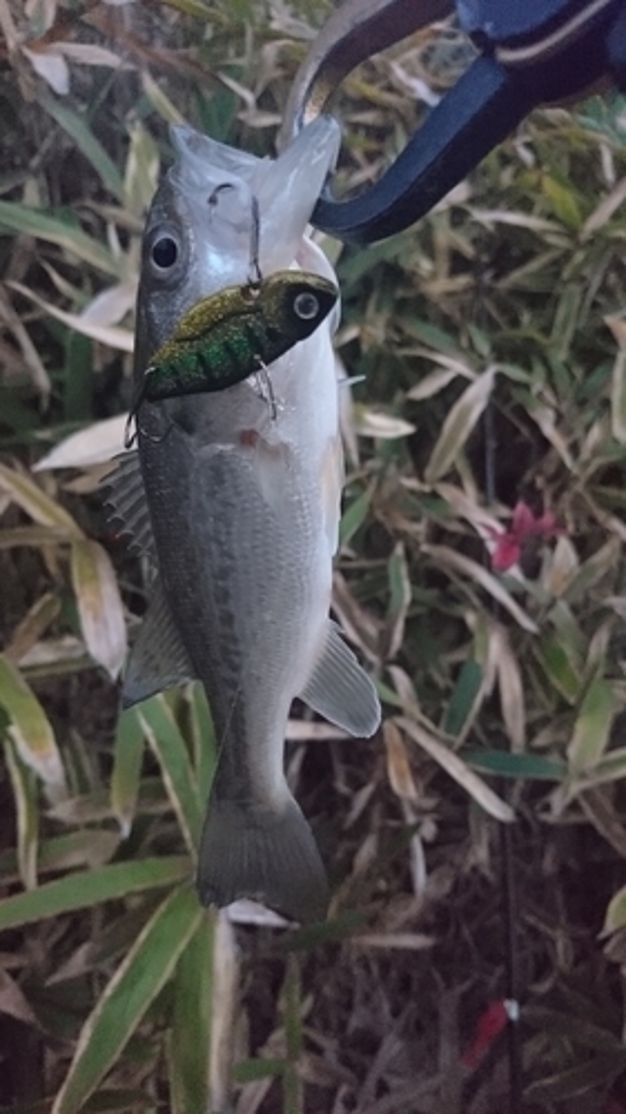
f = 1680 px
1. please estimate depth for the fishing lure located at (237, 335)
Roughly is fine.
46 cm.
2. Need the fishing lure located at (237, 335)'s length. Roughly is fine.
6 cm.
